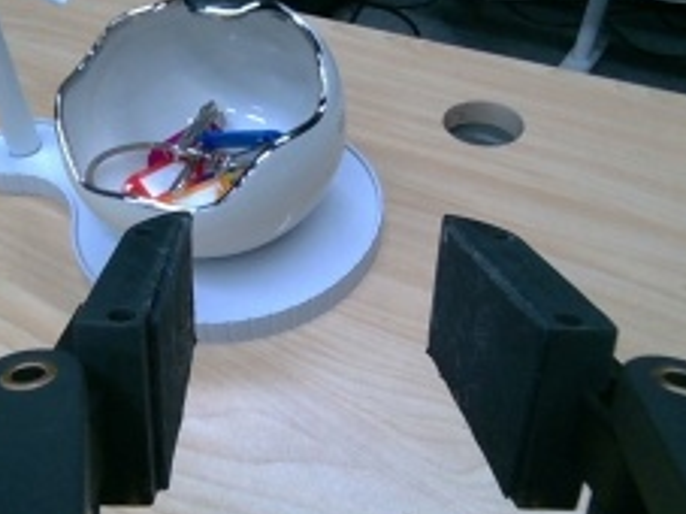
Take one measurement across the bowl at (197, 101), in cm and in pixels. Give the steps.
Actual size ≈ 13.2 cm
Opposite edges: (55, 122), (343, 122)
Size in the image = 343 - 55 = 288 px
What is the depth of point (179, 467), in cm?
26.9
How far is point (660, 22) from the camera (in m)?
1.738
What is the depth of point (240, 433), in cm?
27.7
